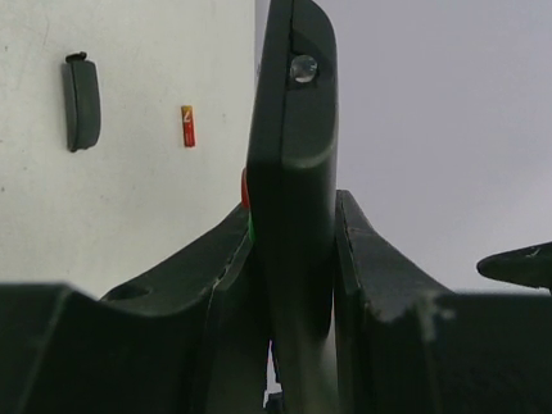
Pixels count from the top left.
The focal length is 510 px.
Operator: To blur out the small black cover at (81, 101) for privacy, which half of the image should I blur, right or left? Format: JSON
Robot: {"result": "left"}
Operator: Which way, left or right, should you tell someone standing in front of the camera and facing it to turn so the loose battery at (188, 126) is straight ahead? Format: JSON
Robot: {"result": "right"}
